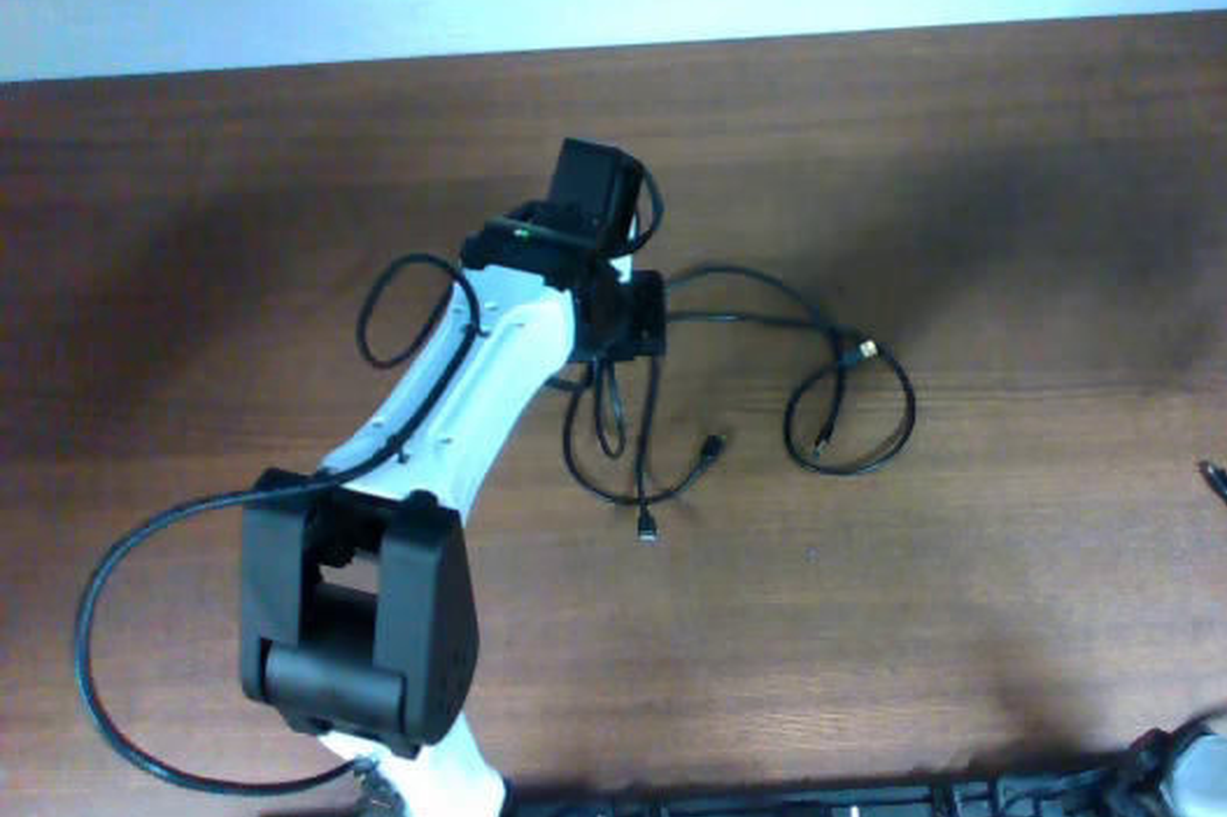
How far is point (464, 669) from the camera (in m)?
0.516
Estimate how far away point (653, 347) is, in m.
0.796
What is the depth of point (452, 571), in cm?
47.2
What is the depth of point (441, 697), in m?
0.491
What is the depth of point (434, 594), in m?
0.457
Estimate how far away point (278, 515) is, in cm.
46.1
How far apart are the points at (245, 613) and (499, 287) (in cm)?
21.3
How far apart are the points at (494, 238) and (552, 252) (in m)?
0.037
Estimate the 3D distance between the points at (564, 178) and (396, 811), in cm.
39.4
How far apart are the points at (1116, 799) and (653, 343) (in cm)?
46.4
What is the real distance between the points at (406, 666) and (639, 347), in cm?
37.1
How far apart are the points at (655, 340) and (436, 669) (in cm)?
36.7
